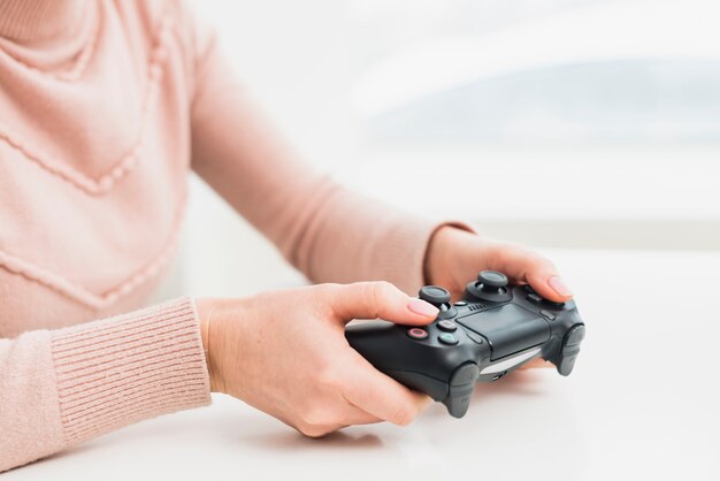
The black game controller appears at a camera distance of 65.5 cm.
